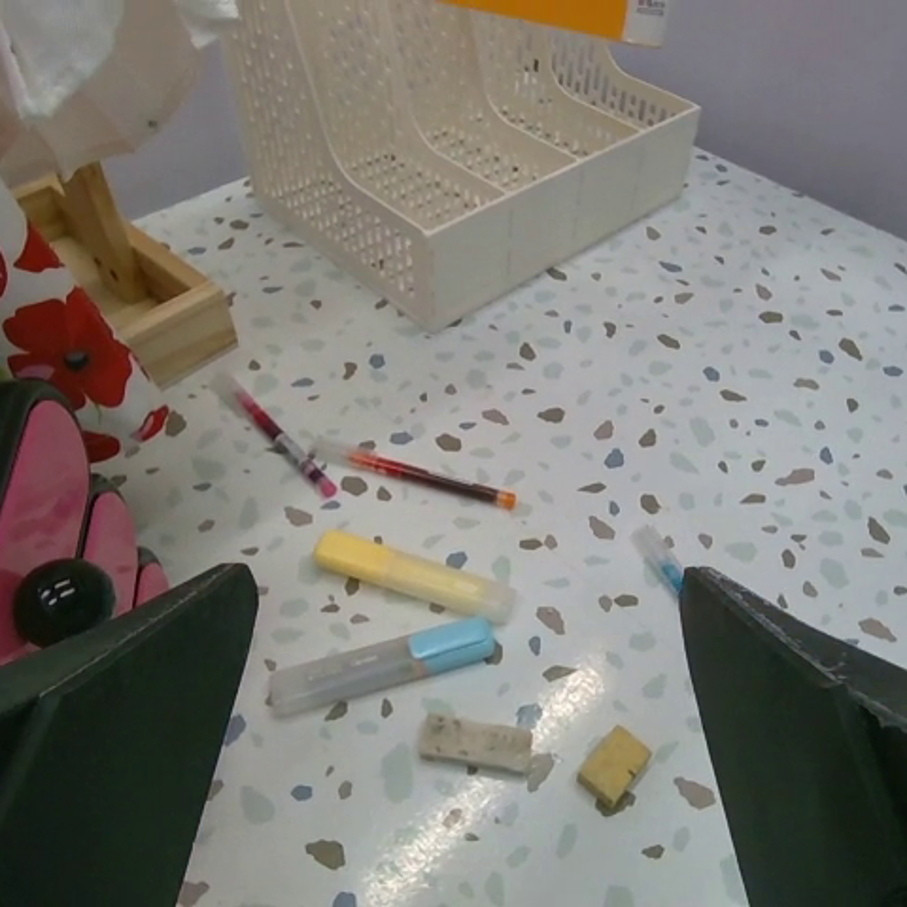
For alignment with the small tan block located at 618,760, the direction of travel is right.
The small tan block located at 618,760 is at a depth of fourteen inches.
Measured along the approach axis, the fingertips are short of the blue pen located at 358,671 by four inches.
